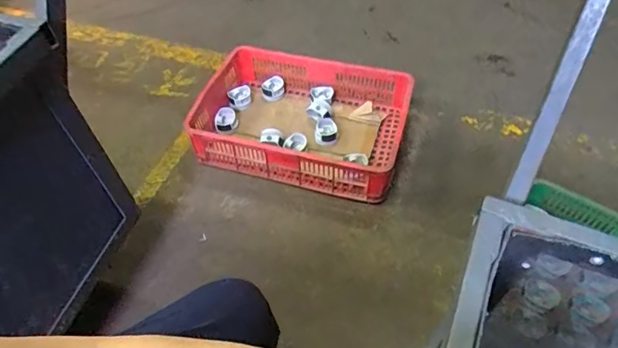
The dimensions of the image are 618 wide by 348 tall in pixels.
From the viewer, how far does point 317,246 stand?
1.200m

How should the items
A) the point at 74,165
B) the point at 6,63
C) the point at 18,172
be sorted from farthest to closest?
the point at 74,165 > the point at 18,172 > the point at 6,63

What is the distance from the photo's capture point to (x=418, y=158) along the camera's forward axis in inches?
54.94

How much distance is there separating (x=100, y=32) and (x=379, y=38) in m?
1.090

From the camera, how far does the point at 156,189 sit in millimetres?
1274

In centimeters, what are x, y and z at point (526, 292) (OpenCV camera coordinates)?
(49.3, 27.0, 100.6)

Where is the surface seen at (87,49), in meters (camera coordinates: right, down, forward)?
(-0.826, -0.465, 1.651)

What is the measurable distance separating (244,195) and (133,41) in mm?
860

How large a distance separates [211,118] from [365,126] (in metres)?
0.491

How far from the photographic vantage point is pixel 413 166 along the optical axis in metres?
1.390

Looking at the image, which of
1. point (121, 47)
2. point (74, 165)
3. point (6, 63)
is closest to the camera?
point (6, 63)

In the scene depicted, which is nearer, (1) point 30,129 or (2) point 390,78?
(1) point 30,129

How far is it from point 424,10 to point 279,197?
99.3 centimetres

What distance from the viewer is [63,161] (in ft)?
2.448

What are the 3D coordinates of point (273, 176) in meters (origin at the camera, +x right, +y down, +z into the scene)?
(-0.104, 0.008, 1.307)

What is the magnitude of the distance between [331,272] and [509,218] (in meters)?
0.742

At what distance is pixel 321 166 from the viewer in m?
1.236

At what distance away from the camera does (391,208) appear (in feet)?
4.048

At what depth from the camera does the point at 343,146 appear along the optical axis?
4.665 feet

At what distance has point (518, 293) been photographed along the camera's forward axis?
100.3 centimetres

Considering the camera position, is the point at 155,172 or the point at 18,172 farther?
the point at 155,172

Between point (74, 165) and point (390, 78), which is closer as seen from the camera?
point (74, 165)

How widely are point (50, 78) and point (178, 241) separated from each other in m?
0.632
